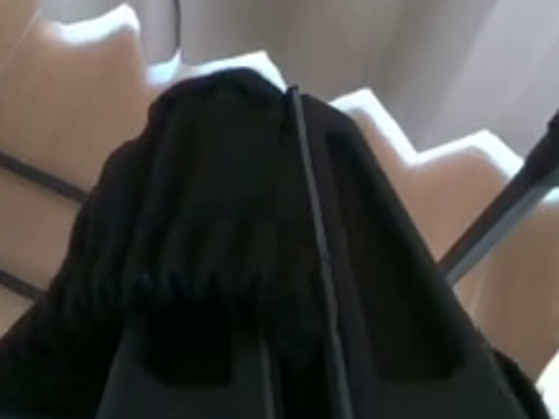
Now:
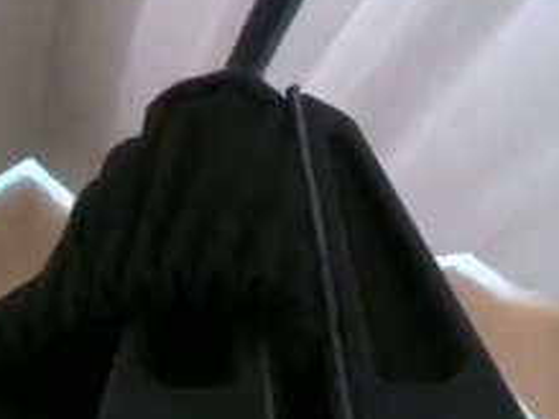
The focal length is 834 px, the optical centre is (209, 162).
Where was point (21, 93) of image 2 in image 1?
[375, 23]
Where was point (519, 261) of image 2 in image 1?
out of view
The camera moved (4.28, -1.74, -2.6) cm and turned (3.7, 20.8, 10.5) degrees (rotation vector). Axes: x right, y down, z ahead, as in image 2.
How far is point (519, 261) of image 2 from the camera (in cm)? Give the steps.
Match in image 1: out of view, so can't triangulate
Depth ≈ 148.2 cm
